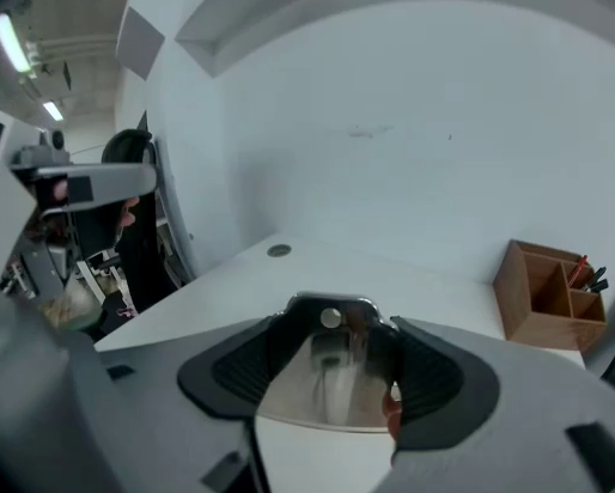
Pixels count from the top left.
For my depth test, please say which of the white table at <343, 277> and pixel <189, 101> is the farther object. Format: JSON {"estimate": "pixel <189, 101>"}
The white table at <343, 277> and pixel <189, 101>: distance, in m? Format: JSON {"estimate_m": 0.773}
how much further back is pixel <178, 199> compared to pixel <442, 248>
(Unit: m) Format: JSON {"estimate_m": 0.251}
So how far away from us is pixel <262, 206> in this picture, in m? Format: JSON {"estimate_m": 0.624}
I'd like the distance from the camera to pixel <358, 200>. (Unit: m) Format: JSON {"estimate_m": 0.403}
